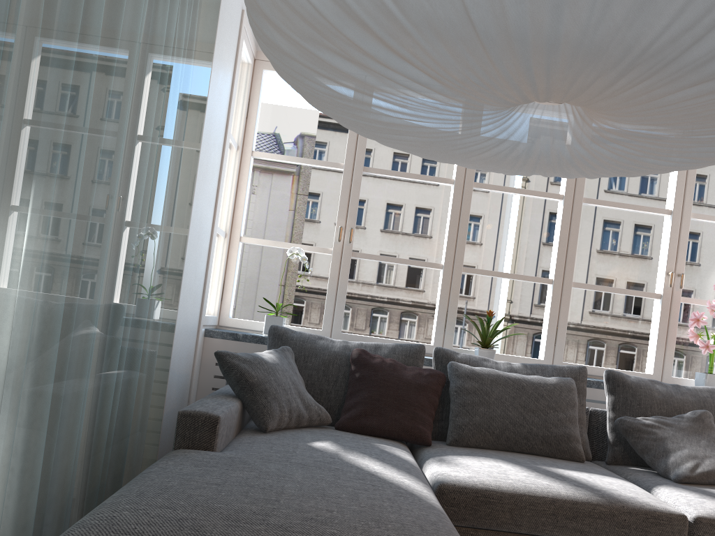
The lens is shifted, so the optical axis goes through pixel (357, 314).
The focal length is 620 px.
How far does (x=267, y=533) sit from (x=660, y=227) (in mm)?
53682

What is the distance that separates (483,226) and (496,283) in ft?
17.7

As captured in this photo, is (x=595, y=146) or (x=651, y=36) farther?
(x=595, y=146)

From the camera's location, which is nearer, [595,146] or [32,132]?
[32,132]

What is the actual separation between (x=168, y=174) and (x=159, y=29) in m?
0.53

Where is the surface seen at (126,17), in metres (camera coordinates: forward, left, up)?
(1.80, 0.67, 0.87)

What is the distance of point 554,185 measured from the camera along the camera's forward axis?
2064 inches

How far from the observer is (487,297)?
56303 millimetres

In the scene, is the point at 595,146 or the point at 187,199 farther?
the point at 187,199

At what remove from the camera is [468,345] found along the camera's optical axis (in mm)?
56497

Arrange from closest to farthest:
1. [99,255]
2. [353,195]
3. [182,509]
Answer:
[182,509]
[99,255]
[353,195]

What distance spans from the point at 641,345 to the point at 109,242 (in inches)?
2055

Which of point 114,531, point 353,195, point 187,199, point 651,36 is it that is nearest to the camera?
point 651,36

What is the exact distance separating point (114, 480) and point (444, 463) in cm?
127

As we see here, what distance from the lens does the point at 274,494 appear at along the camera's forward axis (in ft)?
5.56

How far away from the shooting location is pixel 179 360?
9.67 feet

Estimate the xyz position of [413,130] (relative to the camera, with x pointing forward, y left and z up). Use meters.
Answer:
(1.58, -0.14, 0.47)

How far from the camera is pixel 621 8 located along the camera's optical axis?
0.96 m

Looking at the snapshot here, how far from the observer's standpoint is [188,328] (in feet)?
9.98

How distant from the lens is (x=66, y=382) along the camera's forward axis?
5.66 feet

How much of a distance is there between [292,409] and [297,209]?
2326 inches

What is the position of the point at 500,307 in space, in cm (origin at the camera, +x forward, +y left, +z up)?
(2762, -642, 31)

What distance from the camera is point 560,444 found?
2.89m
